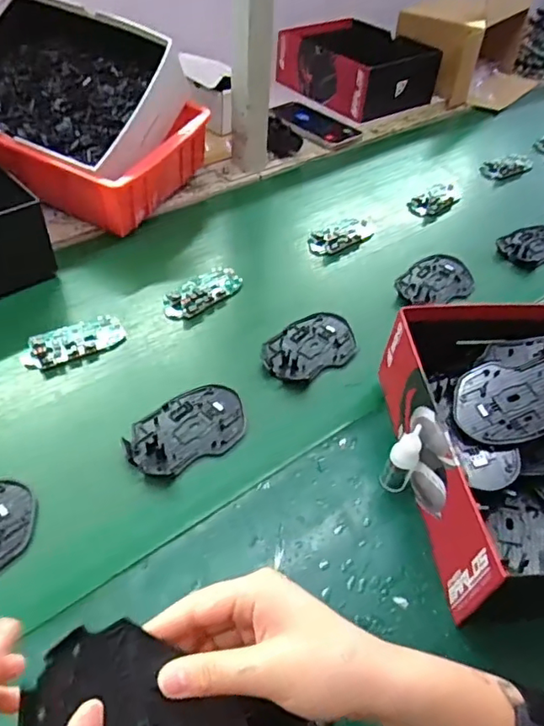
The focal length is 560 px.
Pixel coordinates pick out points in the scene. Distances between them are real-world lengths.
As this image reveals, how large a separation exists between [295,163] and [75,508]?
0.595m

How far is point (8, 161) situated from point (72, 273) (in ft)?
0.525

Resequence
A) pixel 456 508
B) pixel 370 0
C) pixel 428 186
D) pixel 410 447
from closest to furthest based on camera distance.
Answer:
1. pixel 456 508
2. pixel 410 447
3. pixel 428 186
4. pixel 370 0

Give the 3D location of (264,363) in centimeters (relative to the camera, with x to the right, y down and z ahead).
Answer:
(-0.7, 0.0, 55.8)

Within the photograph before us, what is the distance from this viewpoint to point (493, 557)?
0.341 m

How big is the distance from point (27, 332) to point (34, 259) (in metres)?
0.083

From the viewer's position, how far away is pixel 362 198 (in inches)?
31.36

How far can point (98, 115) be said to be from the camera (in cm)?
66.0

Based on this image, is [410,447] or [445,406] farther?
[445,406]

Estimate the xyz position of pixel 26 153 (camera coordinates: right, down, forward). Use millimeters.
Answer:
(-278, -237, 635)

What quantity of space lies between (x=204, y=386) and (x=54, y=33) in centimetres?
52.9

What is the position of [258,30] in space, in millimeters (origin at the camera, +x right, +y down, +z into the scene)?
(-17, -399, 672)

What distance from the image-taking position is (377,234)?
73.9 centimetres

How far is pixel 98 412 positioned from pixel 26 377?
8.8 centimetres

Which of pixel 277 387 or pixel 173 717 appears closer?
pixel 173 717

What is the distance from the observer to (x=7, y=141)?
0.638 metres

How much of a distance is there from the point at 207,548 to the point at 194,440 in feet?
0.349

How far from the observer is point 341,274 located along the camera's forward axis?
26.68 inches

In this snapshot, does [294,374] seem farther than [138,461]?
Yes

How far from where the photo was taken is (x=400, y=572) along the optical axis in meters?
0.419

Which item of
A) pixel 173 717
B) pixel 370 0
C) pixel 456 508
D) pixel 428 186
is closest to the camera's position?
pixel 173 717

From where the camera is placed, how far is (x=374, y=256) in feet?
2.316

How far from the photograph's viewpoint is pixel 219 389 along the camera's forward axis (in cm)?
53.4
